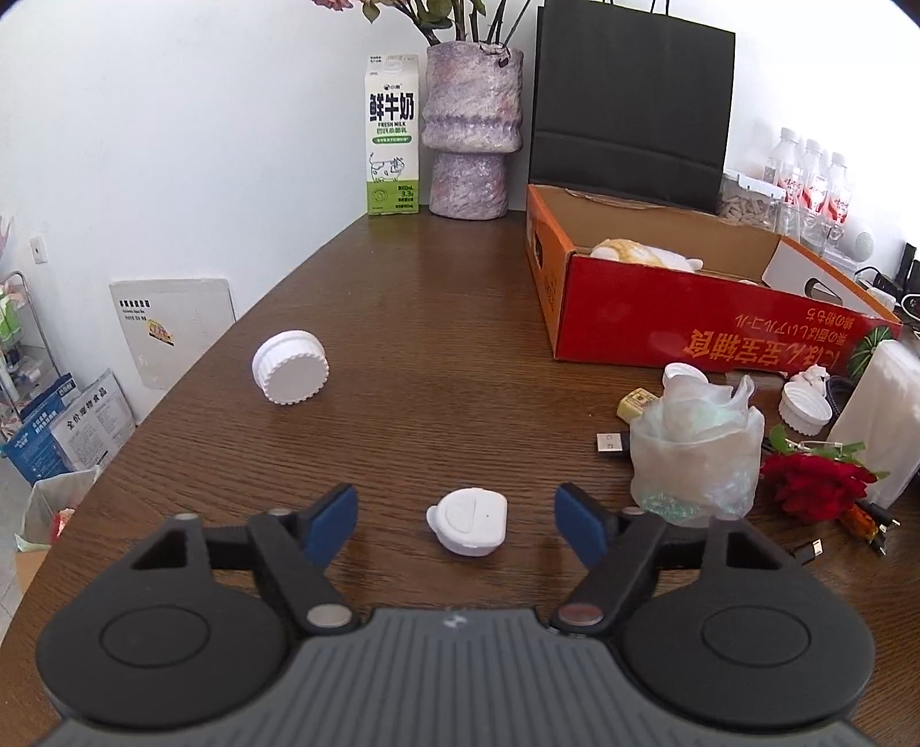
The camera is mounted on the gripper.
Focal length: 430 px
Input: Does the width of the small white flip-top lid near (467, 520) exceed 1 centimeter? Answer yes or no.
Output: yes
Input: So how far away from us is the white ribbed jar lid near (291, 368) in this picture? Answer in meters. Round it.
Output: Looks like 0.21 meters.
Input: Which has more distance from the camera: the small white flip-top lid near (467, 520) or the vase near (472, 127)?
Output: It's the vase.
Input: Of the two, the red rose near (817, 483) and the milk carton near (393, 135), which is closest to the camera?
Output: It looks like the red rose is nearer.
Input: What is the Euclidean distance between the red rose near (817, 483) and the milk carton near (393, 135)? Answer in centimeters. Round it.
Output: Around 57 centimeters, point to point.
